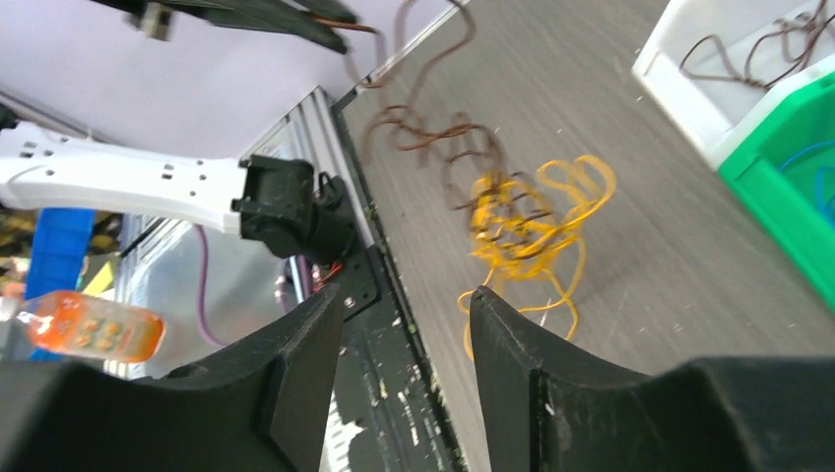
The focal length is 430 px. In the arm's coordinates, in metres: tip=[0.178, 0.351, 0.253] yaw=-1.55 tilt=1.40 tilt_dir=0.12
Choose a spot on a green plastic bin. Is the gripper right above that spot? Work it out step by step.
Green plastic bin: at (784, 189)
Going straight down, the gripper lands at: (569, 390)
Gap right in the picture ~ 0.161 m
Gap up in the picture ~ 0.097 m
Picture right, in the arm's axes = (cos(yaw), sin(yaw)) = (cos(-1.55), sin(-1.55)) = (0.021, -1.000)
Picture up, in the arm's axes = (-sin(yaw), cos(yaw)) = (1.000, 0.021)
Move = gap right * picture right + gap up * picture up = 0.161 * (0.021, -1.000) + 0.097 * (1.000, 0.021) = (0.100, -0.159) m
Goal = tip + move = (0.178, 0.351) + (0.100, -0.159) = (0.278, 0.192) m
Length of the move = sqrt(0.100**2 + (-0.159)**2) = 0.188 m
Lined up (within 0.02 m)? 0.188 >= 0.02, so no
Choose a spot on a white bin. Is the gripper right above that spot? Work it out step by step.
White bin: at (717, 110)
Going straight down, the gripper lands at: (569, 390)
Gap right in the picture ~ 0.148 m
Gap up in the picture ~ 0.168 m
Picture right, in the arm's axes = (cos(yaw), sin(yaw)) = (cos(-1.55), sin(-1.55)) = (0.021, -1.000)
Picture up, in the arm's axes = (-sin(yaw), cos(yaw)) = (1.000, 0.021)
Move = gap right * picture right + gap up * picture up = 0.148 * (0.021, -1.000) + 0.168 * (1.000, 0.021) = (0.171, -0.144) m
Goal = tip + move = (0.178, 0.351) + (0.171, -0.144) = (0.349, 0.207) m
Length of the move = sqrt(0.171**2 + (-0.144)**2) = 0.224 m
Lined up (within 0.02 m)? 0.224 >= 0.02, so no
